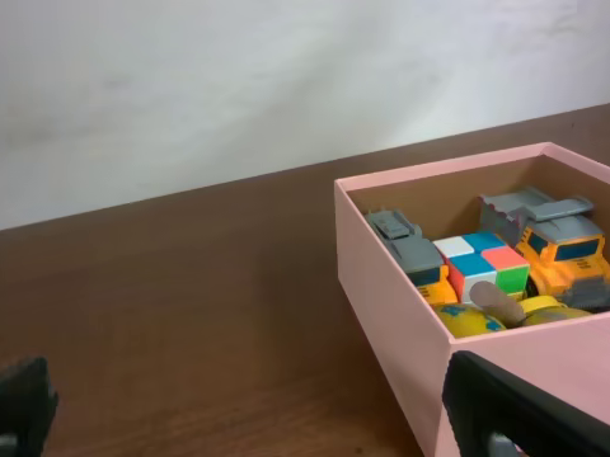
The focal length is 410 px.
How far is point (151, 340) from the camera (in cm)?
35.9
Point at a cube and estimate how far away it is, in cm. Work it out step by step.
Location: (503, 259)
Edge pixels: (498, 247), (520, 291)
Size in pixels = sqrt((520 - 498)^2 + (291 - 247)^2) = 49 px
Actual size: about 3.4 cm
Depth = focal length * actual size / size in pixels = 410 * 3.4 / 49 = 28.4 cm
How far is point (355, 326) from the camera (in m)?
0.339
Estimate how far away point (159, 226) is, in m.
0.540
